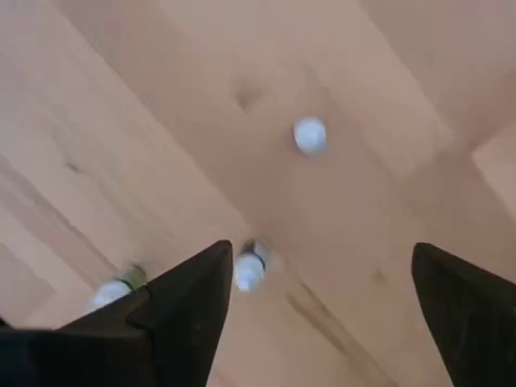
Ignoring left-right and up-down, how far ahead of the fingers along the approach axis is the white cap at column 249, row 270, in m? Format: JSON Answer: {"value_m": 0.079}
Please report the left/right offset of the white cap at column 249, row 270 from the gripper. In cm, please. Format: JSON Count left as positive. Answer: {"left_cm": 3.7}
